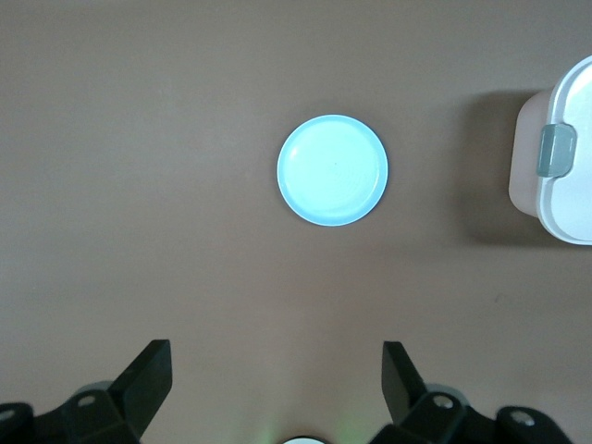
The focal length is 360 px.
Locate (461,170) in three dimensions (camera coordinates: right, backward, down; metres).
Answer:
(0.275, -0.605, -0.094)

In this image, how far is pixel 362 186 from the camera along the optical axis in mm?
614

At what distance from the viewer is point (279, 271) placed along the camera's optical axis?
2.165 ft

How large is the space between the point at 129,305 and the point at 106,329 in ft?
0.241

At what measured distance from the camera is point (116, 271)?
0.683 m

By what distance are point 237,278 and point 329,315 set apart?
186 millimetres

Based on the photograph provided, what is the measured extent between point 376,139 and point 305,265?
9.97 inches

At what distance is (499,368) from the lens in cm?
66.4

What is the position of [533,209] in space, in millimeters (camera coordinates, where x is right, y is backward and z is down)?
(348, -528, -25)

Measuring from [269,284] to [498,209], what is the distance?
0.423 meters

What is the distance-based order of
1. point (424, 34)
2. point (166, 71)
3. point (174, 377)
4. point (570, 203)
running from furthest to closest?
point (174, 377) > point (166, 71) > point (424, 34) > point (570, 203)

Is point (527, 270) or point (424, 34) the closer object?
point (424, 34)

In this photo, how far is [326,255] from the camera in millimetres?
648

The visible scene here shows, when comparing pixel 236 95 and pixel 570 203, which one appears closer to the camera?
pixel 570 203

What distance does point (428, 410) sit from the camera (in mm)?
102

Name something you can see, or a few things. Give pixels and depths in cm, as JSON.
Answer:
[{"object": "box", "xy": [564, 185], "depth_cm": 45.1}]

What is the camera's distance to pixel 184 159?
2.083 feet

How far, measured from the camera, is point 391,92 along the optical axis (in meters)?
0.590
